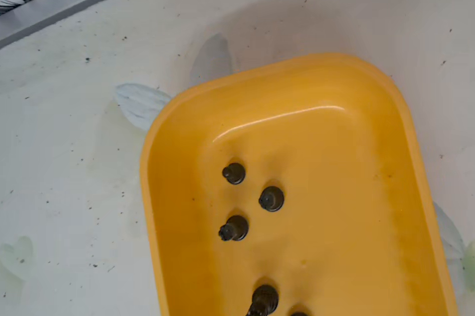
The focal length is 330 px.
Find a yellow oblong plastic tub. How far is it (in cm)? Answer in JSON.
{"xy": [310, 118], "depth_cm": 25.3}
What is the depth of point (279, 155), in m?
0.255
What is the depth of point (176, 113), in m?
0.207
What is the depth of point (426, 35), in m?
0.252
